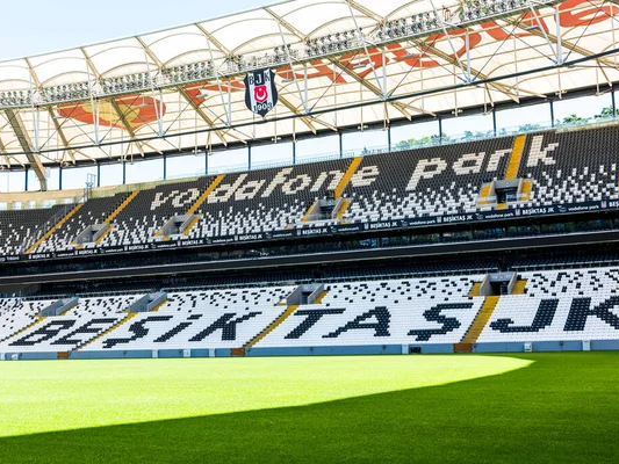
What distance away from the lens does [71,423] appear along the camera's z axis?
10.4m

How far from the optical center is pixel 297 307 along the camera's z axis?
1848 inches

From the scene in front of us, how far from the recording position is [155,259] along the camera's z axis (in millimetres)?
55969

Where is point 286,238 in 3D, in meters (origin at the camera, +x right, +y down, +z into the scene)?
(-1.55, 0.43, 50.83)

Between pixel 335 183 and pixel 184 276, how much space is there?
13.0 metres

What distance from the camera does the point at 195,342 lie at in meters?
44.6

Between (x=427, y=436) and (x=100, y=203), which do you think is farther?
(x=100, y=203)

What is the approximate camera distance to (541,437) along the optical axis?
27.5 feet

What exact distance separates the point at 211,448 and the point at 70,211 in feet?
198

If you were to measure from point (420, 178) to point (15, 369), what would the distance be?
3034 centimetres

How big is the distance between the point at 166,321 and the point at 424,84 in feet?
78.1

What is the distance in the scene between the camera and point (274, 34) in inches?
1794

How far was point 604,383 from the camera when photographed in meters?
15.7

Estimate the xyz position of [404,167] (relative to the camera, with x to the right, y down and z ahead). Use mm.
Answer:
(6820, -4617, 54715)

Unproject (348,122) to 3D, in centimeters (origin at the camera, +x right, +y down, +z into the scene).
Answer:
(312, -867, 6034)

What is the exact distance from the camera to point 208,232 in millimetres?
54722

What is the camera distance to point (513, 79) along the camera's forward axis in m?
52.5

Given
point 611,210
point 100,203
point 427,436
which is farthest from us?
point 100,203

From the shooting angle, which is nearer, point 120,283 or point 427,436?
point 427,436

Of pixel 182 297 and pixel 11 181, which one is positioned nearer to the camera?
pixel 182 297

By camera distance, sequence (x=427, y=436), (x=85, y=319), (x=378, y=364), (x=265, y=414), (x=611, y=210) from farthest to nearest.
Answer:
(x=85, y=319)
(x=611, y=210)
(x=378, y=364)
(x=265, y=414)
(x=427, y=436)

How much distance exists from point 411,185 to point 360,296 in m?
9.88

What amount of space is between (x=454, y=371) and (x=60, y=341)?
33424 mm
